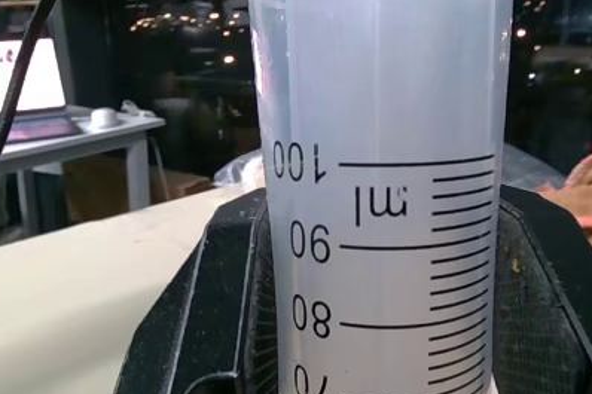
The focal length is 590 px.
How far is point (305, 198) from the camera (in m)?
0.074
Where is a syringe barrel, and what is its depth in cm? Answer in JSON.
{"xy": [380, 12], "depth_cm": 6.8}
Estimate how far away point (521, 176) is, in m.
0.647
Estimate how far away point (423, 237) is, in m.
0.071
